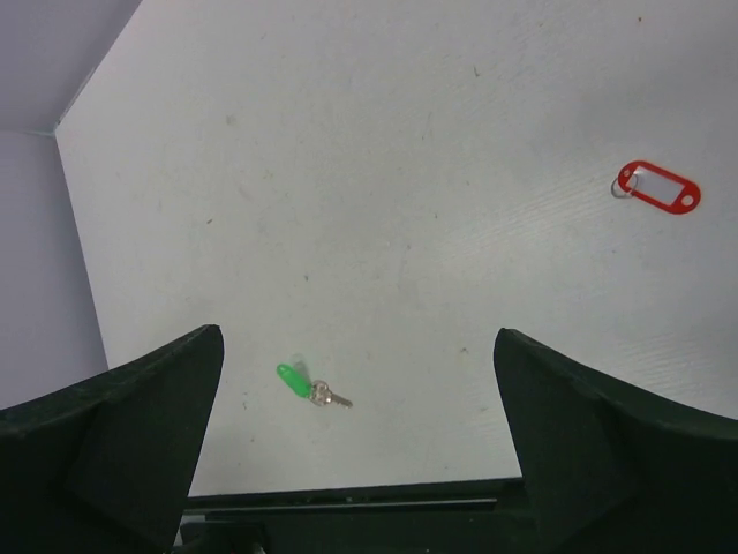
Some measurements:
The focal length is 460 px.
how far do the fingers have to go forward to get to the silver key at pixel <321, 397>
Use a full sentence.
The fingertips would come level with the silver key at pixel <321, 397> after a forward move of 12.9 cm.

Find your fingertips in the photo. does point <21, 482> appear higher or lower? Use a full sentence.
In the photo, point <21, 482> appears lower than the fingertips.

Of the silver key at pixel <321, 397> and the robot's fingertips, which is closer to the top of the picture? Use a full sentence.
The robot's fingertips are nearer the top of the picture than the silver key at pixel <321, 397>.

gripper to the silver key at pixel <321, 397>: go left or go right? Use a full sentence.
To line up with the silver key at pixel <321, 397>, the gripper must shift left.

